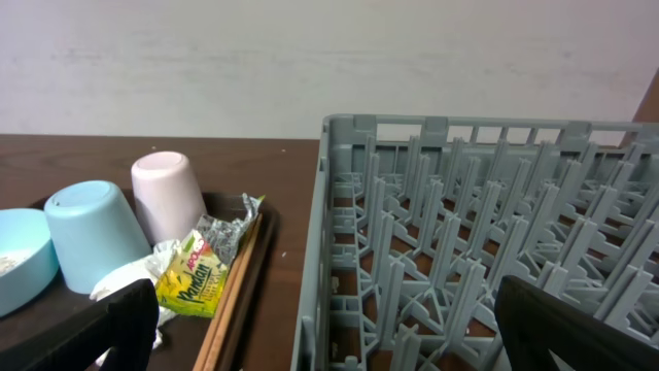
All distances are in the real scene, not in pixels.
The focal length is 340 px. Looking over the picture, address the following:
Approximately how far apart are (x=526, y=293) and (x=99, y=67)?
680 millimetres

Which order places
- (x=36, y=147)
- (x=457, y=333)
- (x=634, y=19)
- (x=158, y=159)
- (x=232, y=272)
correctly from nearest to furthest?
(x=457, y=333) → (x=232, y=272) → (x=158, y=159) → (x=634, y=19) → (x=36, y=147)

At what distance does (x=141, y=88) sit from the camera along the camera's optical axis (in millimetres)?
574

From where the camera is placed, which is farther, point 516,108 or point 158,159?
point 516,108

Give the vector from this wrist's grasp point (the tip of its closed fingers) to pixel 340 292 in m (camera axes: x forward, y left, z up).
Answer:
(0.213, -0.013, -0.065)

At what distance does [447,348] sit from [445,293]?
2.10 inches

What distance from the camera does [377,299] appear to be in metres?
0.292

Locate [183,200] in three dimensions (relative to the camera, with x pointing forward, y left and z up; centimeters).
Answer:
(34.3, 14.7, -1.7)

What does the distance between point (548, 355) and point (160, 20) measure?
618 millimetres

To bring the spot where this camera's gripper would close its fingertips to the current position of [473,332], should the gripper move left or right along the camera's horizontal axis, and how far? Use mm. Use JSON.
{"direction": "right", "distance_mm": 118}

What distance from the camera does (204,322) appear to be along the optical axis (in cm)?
28.1

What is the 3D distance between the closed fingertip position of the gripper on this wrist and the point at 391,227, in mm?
187

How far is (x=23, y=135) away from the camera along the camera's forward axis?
2.033 ft

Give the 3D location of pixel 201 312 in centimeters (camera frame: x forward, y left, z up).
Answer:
(27.9, 10.5, -10.8)

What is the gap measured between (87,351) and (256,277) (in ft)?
0.850

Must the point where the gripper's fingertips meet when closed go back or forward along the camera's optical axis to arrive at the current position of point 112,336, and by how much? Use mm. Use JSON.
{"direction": "back", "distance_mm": 18}

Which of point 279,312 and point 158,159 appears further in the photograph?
point 158,159

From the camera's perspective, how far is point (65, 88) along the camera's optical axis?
1.888 feet

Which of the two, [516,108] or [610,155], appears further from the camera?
[516,108]

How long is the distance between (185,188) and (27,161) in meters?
0.388

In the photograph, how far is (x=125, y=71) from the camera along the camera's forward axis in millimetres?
560

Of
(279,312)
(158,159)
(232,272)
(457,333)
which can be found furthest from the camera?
(158,159)

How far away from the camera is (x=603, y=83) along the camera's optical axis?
558 millimetres

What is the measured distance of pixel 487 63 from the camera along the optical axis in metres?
0.546

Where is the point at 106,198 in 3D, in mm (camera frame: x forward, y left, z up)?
(286, 190, -12)

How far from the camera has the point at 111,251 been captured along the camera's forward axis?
29.0cm

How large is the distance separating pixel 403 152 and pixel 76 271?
374 millimetres
